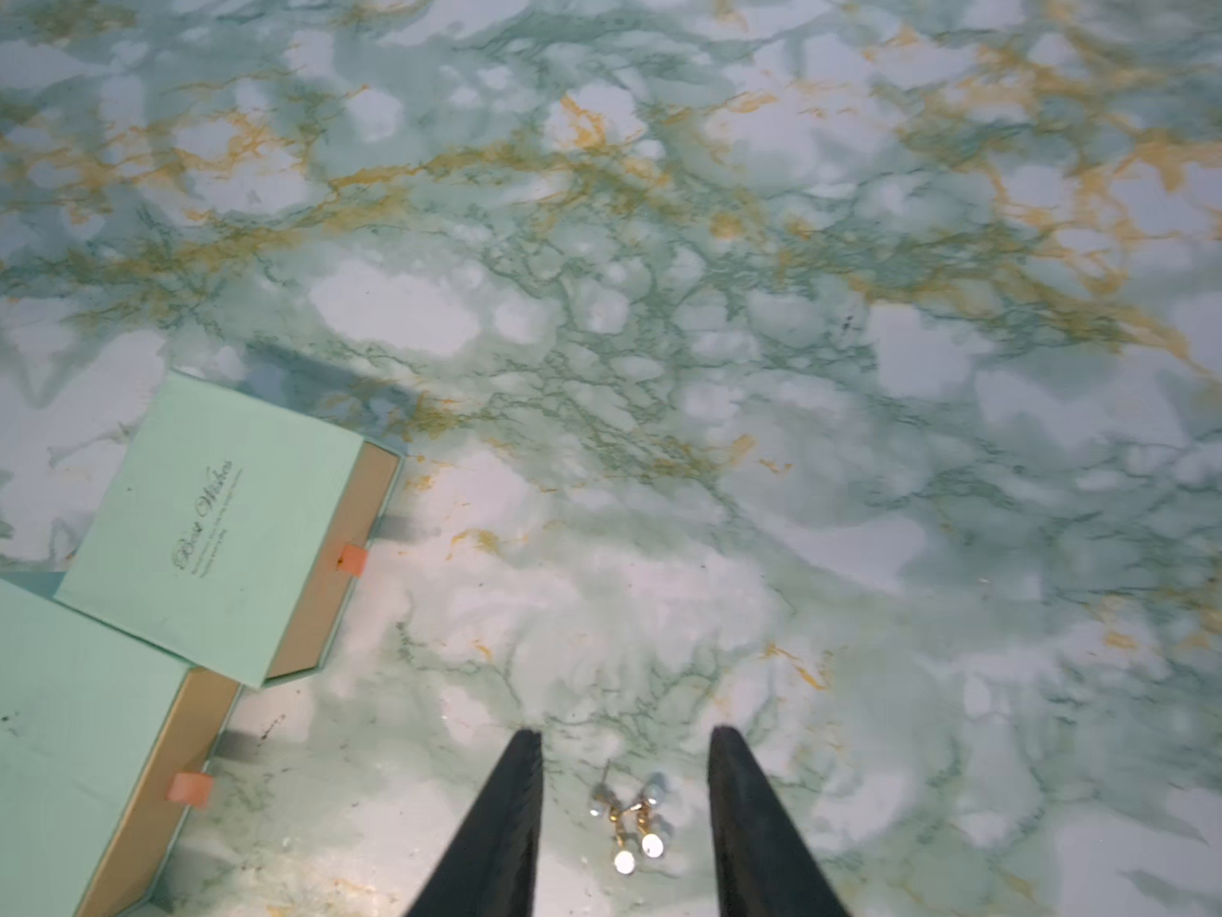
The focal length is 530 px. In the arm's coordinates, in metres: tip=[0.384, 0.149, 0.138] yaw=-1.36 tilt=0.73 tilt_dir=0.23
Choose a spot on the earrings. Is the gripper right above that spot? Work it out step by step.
Earrings: pixel (631, 823)
Going straight down, the gripper lands at: (619, 675)
Error right in the picture ≈ 0.005 m
Error up in the picture ≈ -0.050 m
Picture right, in the arm's axes = (cos(yaw), sin(yaw)) = (cos(-1.36), sin(-1.36)) = (0.209, -0.978)
Picture up, in the arm's axes = (-sin(yaw), cos(yaw)) = (0.978, 0.209)
Move = error right * picture right + error up * picture up = 0.005 * (0.209, -0.978) + (-0.050) * (0.978, 0.209) = (-0.048, -0.015) m
Goal = tip + move = (0.384, 0.149) + (-0.048, -0.015) = (0.336, 0.134) m
Distance to move = sqrt((-0.048)^2 + (-0.015)^2) = 0.050 m
Lined up (within 0.02 m)? 0.050 >= 0.02, so no
